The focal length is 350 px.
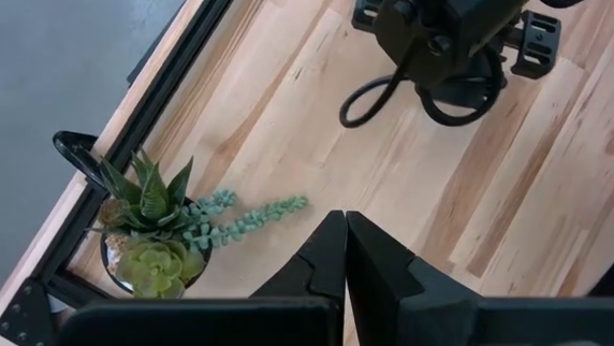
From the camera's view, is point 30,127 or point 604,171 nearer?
point 604,171

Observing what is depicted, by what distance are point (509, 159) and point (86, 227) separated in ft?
1.565

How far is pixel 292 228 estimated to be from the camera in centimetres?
38.4

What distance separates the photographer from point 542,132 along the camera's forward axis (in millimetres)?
396

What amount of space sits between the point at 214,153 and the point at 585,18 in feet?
1.535

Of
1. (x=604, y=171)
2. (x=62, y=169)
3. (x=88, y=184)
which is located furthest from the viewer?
(x=62, y=169)

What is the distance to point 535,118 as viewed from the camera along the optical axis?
0.396 m

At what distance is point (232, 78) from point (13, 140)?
4.351ft

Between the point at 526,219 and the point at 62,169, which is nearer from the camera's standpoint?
the point at 526,219

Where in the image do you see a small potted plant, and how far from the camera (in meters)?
[150,235], 0.305 meters

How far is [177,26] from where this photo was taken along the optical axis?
387 mm

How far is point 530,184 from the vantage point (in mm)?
394

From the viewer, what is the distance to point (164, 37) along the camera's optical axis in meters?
0.389

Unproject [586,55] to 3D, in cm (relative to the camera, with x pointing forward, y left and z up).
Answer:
(40.0, -33.6, 14.1)

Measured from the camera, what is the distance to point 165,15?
1304mm

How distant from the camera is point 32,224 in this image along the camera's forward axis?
1278 mm

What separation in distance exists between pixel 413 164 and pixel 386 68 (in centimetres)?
11.4

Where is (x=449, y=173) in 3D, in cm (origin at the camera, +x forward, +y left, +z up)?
(39.1, -16.3, -0.1)
